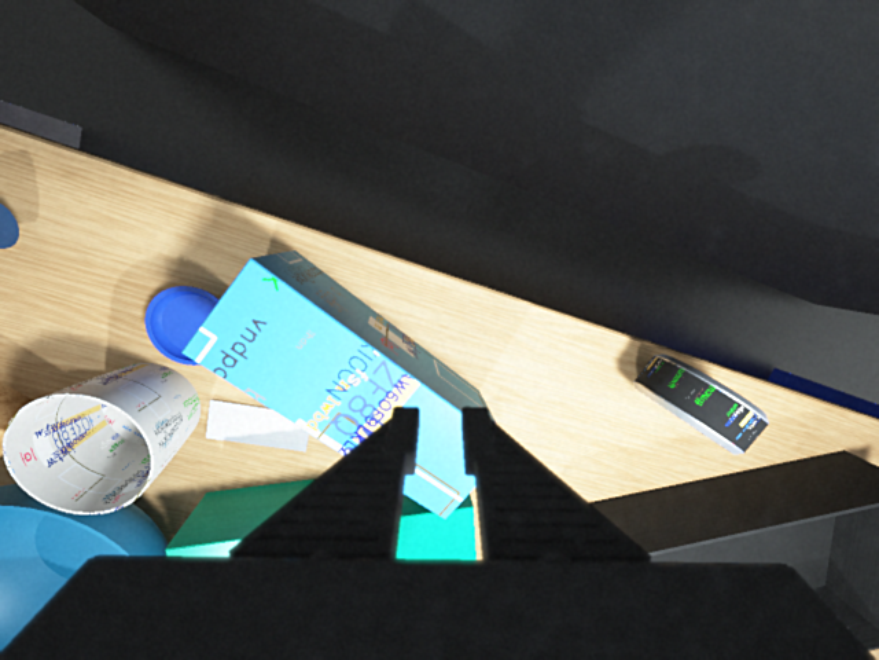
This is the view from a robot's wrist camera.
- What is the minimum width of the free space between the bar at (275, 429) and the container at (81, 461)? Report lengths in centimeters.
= 0.7
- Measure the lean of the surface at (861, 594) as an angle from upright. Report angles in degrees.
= 0
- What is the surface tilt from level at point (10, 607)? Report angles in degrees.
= 41
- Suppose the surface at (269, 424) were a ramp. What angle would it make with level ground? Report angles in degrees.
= 0
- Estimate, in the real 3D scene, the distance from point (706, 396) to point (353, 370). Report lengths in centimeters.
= 23.4
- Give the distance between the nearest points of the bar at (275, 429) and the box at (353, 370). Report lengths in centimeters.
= 3.6
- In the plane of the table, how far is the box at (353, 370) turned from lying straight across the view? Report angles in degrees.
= 40
